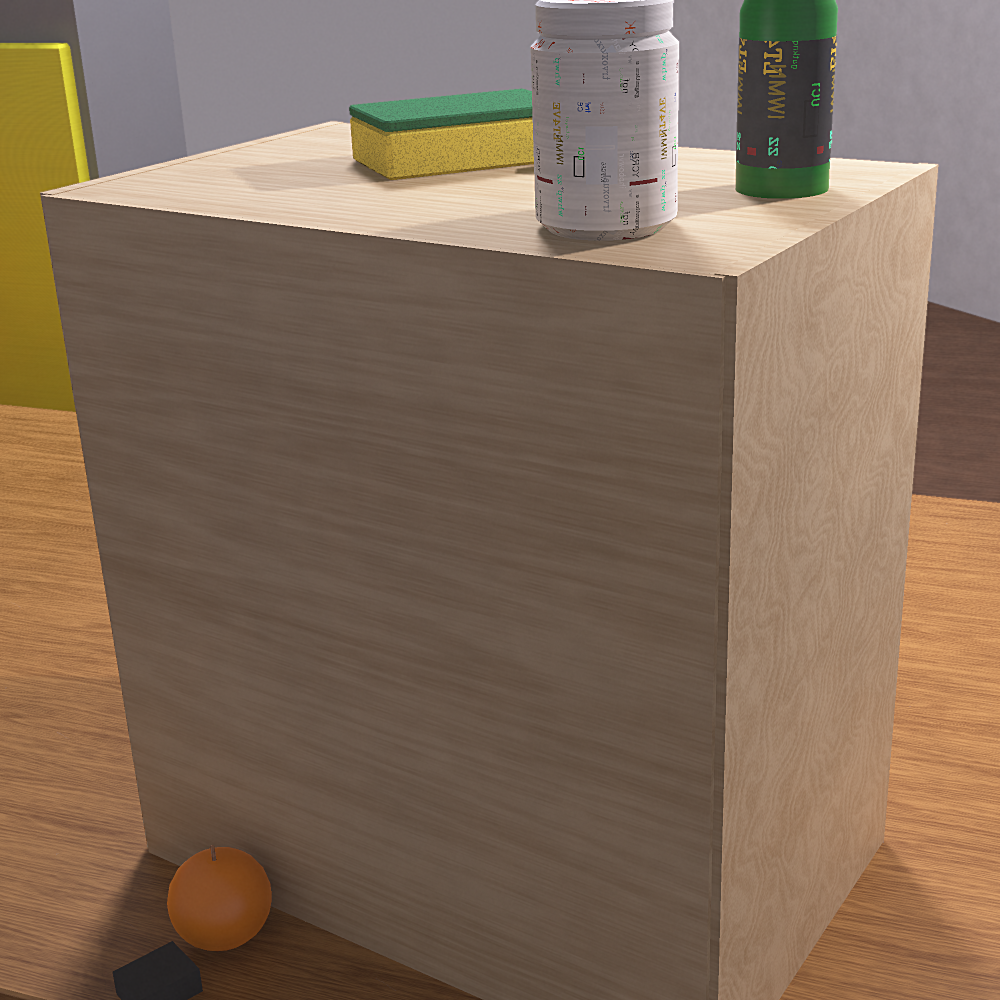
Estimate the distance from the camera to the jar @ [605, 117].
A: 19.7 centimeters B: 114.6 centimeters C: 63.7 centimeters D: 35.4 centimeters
C
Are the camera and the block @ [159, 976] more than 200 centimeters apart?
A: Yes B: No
B
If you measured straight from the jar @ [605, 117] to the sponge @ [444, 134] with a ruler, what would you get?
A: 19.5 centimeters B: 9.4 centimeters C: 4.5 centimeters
A
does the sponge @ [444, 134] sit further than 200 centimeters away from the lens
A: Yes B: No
B
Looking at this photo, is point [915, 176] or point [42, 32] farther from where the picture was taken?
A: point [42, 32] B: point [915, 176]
A
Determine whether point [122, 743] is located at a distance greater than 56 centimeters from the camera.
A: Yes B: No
A
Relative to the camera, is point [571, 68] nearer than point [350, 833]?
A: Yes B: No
A
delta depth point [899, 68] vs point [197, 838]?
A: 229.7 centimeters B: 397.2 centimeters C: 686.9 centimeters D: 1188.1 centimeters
B
